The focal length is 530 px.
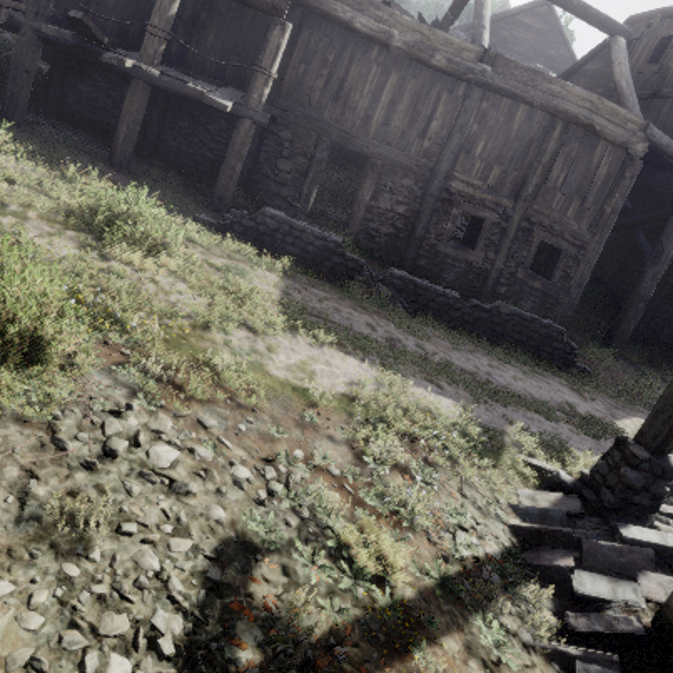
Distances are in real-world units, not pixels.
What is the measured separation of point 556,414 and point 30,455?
8.04 metres

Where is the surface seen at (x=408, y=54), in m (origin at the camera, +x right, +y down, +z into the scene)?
(1.74, -6.92, 12.96)

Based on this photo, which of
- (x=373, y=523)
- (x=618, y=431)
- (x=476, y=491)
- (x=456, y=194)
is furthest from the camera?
(x=456, y=194)

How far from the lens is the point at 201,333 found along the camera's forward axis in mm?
6716

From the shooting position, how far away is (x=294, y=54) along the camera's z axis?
12824 millimetres

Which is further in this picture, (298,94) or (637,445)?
(298,94)

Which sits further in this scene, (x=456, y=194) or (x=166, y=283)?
(x=456, y=194)

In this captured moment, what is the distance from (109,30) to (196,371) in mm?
10743

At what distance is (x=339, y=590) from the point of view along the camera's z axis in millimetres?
4268

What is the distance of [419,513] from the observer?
555 centimetres

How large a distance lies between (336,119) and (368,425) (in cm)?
962

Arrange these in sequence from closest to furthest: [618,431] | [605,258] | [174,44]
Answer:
[618,431] < [174,44] < [605,258]

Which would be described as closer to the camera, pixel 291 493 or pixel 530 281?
pixel 291 493

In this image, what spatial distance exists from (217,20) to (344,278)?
7008mm

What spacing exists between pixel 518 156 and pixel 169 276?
1035 cm

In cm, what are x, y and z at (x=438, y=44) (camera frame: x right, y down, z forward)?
(247, -715, 1295)

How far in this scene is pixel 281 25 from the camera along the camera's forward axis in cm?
1062

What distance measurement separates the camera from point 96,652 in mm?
3088

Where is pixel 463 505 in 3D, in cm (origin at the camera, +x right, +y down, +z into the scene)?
(141, 188, 607)

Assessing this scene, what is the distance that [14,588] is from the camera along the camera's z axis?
3177mm

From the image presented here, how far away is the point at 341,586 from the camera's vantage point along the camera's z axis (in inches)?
165

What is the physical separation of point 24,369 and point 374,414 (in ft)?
13.2

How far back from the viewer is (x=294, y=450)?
559 cm
